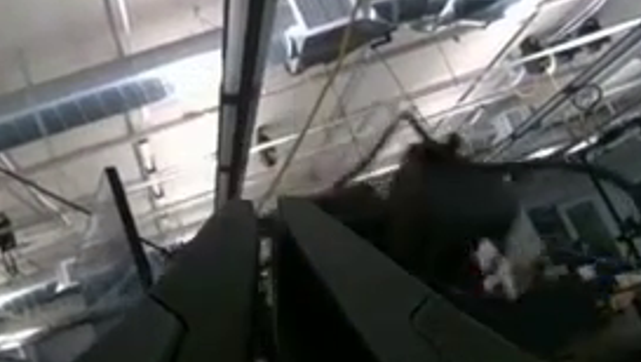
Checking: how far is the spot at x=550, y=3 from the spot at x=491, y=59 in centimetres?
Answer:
48 cm
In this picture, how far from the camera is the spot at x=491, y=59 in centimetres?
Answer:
I'd say 490 cm.
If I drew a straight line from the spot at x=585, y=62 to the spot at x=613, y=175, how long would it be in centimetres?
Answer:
Close to 76 cm.
